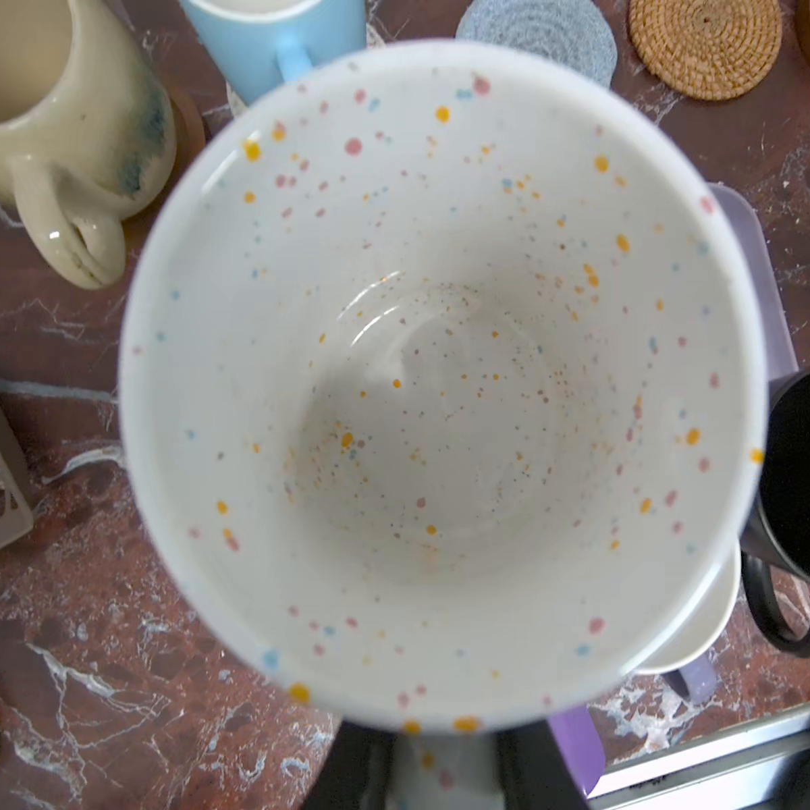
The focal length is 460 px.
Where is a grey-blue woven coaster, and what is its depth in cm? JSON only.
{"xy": [554, 29], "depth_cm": 30.0}
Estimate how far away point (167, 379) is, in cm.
6.7
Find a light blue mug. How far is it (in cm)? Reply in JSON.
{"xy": [266, 40], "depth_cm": 18.7}
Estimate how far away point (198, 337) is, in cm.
7.3
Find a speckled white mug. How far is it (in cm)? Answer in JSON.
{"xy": [442, 349], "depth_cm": 13.5}
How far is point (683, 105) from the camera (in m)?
0.31
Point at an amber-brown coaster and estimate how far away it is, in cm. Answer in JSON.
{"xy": [707, 46], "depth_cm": 30.7}
